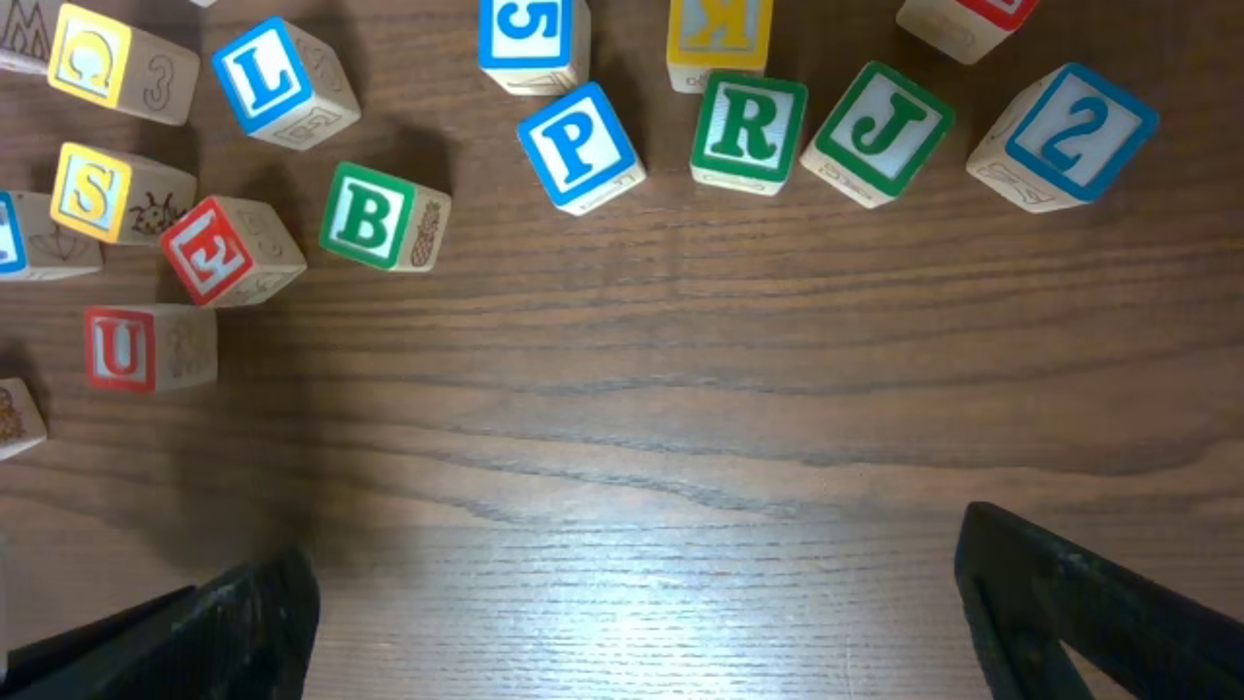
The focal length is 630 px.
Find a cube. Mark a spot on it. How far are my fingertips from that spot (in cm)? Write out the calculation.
Where the fingertips would meet: at (614, 578), depth ≈ 9.5 cm
Cube: at (887, 125), depth ≈ 18.2 cm
Forward = object depth - fingertip depth = 18.2 - 9.5 = 8.7 cm
Right of the fingertips ≈ 7.9 cm
Down from the fingertips ≈ -9.9 cm
Total distance = √(forward² + right² + down²) = √(8.7² + 7.9² + (-9.9)²) = 15.4 cm
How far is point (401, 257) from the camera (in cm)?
21.2
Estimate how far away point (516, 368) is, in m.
0.24
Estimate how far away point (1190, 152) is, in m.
0.20
